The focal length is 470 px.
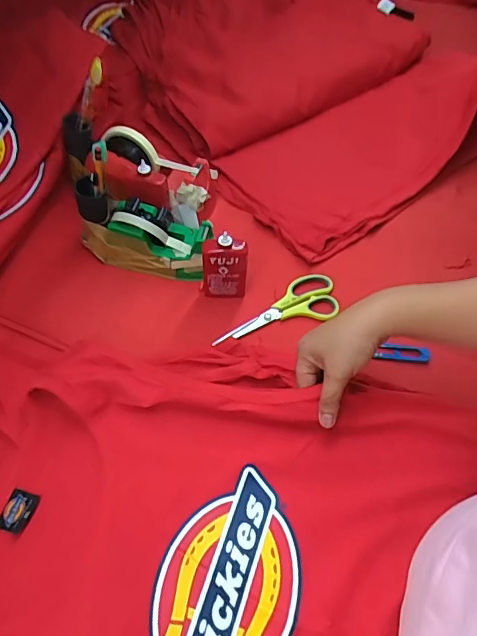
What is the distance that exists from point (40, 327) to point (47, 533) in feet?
0.86

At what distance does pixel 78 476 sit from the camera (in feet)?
1.62

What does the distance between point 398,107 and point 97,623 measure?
87.5 cm

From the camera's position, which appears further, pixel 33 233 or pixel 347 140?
pixel 347 140

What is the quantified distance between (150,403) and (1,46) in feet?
2.01

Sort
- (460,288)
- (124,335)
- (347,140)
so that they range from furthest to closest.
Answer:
(347,140)
(124,335)
(460,288)

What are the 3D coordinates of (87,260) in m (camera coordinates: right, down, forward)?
(-0.219, -0.084, 0.679)

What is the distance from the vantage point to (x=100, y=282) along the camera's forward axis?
2.180ft

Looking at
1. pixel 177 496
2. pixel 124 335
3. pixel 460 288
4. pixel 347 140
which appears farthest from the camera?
pixel 347 140

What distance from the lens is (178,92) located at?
31.96 inches

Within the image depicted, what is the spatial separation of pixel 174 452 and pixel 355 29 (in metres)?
0.85

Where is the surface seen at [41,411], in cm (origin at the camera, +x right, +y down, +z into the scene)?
(-22.3, 10.5, 52.8)

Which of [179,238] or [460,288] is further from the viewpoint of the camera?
[179,238]

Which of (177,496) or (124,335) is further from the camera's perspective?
(124,335)

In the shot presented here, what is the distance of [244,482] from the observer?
0.51m

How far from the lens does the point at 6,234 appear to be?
616 millimetres

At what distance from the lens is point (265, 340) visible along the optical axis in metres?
0.61

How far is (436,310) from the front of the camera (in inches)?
17.44

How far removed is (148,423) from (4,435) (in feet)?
0.53

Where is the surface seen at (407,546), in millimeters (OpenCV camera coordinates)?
(172, 231, 474)

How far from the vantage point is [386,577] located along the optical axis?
46.0 cm

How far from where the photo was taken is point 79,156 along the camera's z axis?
702 millimetres

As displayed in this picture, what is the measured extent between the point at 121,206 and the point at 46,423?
0.30 metres
